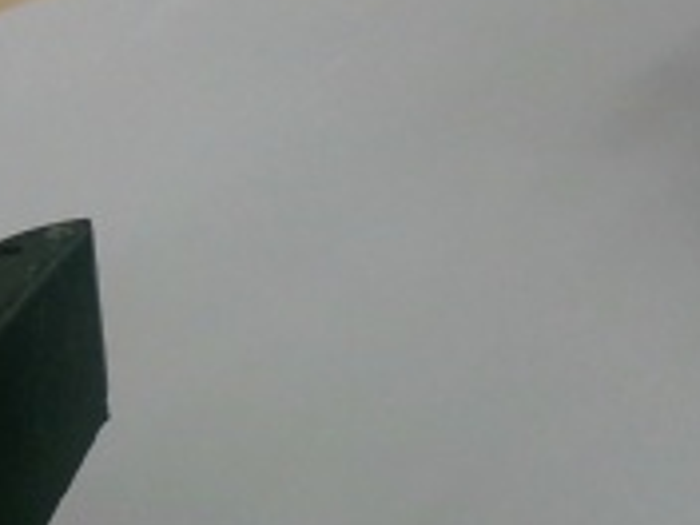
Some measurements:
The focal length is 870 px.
> How far is point (272, 407) from me, looking through this camera in cm? Leave out the unit.
26.4
> ok so point (387, 411) and point (93, 13), which one is further away from the camera in this shot
point (93, 13)
> I need to know which of point (538, 423) and point (407, 176) is farther from the camera.
point (407, 176)
> What's the depth to point (391, 169) in cm? Leave out the unit.
35.0
> i need the depth for point (407, 105)
In cm, please. Leave out the unit.
38.4
> Quick check: how far is point (391, 169) from point (407, 105) in cm? Leave out the unit.
4.8
